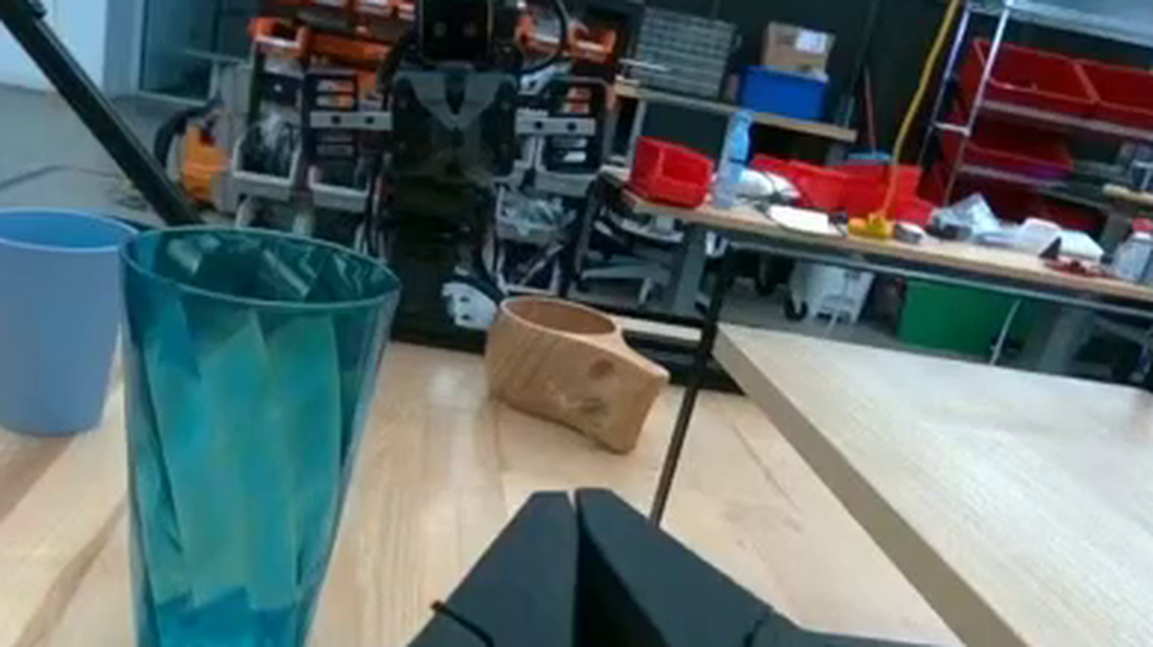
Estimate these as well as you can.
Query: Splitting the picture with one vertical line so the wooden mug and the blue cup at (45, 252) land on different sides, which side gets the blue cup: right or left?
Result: left
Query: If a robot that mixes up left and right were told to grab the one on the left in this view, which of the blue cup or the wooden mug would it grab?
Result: the wooden mug
